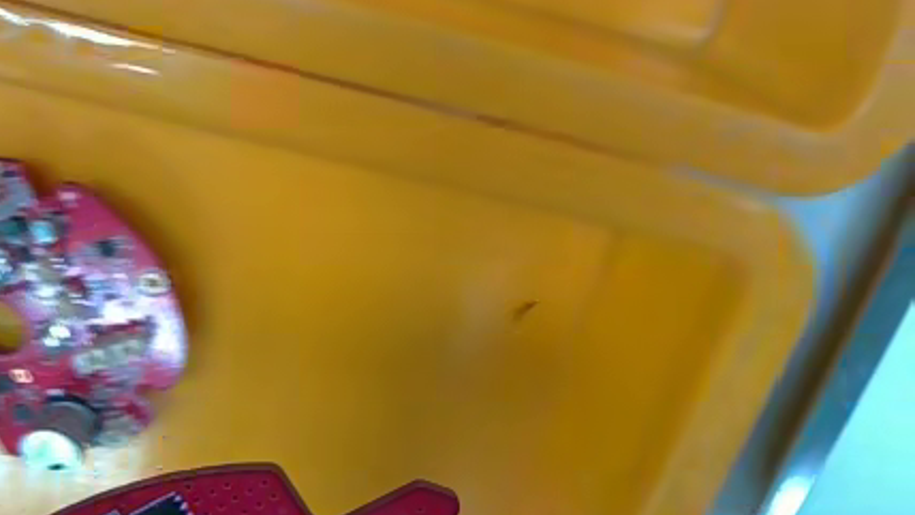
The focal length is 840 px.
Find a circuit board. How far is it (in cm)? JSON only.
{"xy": [92, 319], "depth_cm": 22.9}
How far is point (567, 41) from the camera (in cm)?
19.2
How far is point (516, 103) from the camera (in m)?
0.164
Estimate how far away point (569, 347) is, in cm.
26.1
